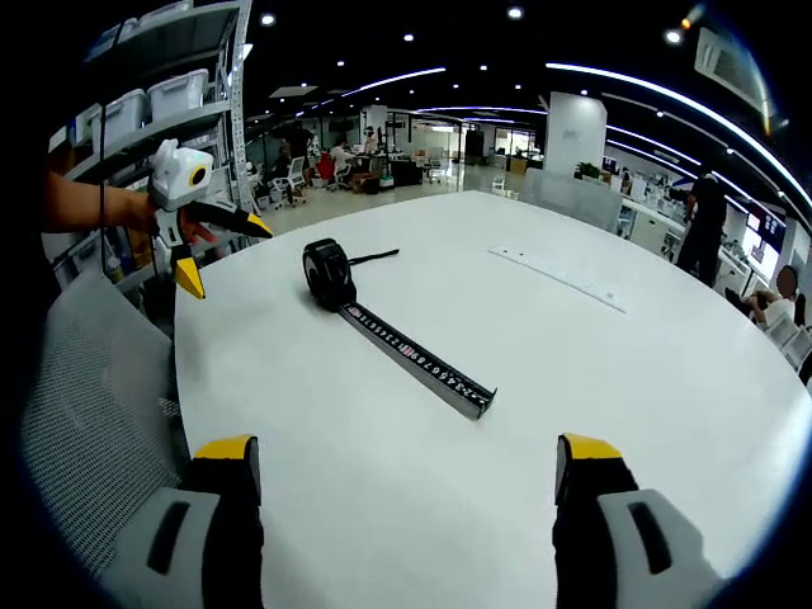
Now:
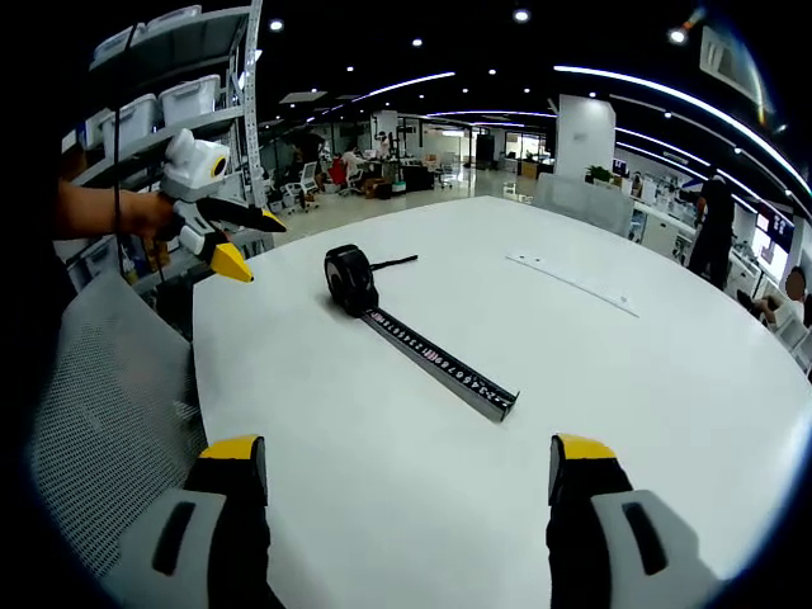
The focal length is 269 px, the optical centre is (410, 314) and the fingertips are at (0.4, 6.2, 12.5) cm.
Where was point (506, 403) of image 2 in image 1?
[483, 400]
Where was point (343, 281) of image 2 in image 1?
[320, 275]
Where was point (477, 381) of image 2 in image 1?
[454, 377]
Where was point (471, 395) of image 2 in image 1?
[447, 391]
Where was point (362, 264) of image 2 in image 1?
[339, 258]
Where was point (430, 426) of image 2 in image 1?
[405, 424]
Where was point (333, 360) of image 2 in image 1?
[309, 356]
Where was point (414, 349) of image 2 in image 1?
[390, 344]
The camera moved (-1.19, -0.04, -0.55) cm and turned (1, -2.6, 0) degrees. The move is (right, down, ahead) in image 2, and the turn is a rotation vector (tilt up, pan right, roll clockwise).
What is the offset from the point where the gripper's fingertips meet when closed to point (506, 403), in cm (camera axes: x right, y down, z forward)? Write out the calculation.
In image 1: (483, 400)
Lens distortion: small
Without the rotation = (483, 400) rotated by (-1, 2.6, 0) degrees = (497, 406)
Disparity in x = 497 − 506 = -9 px, too small to triangulate
Depth ≈ 22.4 cm
Right of the camera ≈ 8.7 cm
Down from the camera ≈ 8.1 cm
Offset = (right, down, depth) − fingertips = (8.7, 8.1, 22.4) − (0.4, 6.2, 12.5) = (8.3, 1.9, 9.9) cm
Between the fingers? no
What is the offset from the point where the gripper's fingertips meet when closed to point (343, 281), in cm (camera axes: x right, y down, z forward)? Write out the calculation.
In image 1: (320, 275)
Lens distortion: small
Without the rotation = (320, 275) rotated by (-1, 2.6, 0) degrees = (334, 280)
Disparity in x = 334 − 343 = -9 px, too small to triangulate
Depth ≈ 34.3 cm
Right of the camera ≈ -8.8 cm
Down from the camera ≈ -4.3 cm
Offset = (right, down, depth) − fingertips = (-8.8, -4.3, 34.3) − (0.4, 6.2, 12.5) = (-9.2, -10.5, 21.8) cm
Between the fingers? no
